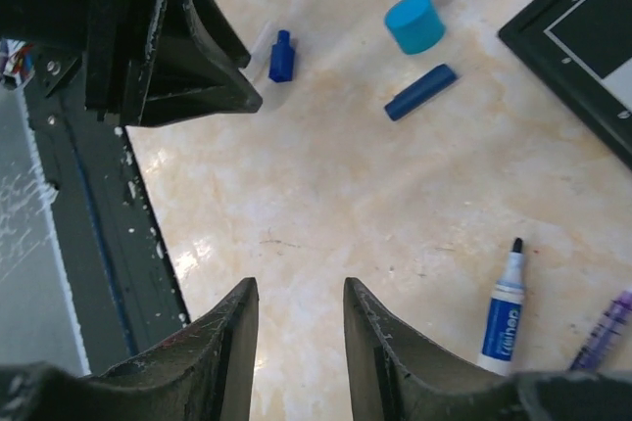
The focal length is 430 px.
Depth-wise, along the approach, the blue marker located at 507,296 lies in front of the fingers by 2.5 centimeters.
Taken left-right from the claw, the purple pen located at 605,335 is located 13.3 centimeters to the right.
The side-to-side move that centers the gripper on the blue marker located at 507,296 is 9.6 centimeters to the right.
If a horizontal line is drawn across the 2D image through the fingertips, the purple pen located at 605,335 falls below it.
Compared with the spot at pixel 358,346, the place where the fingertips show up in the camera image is higher.
